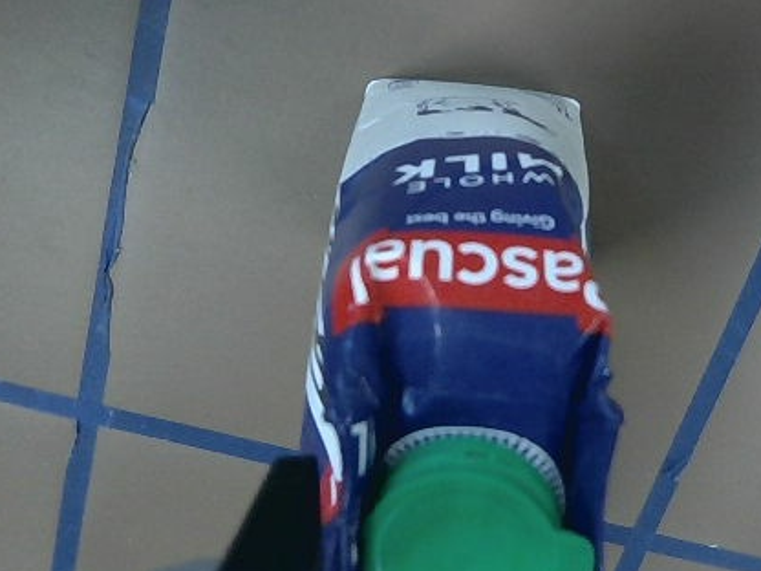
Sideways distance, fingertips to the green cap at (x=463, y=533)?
Roughly 0.014 m to the left.
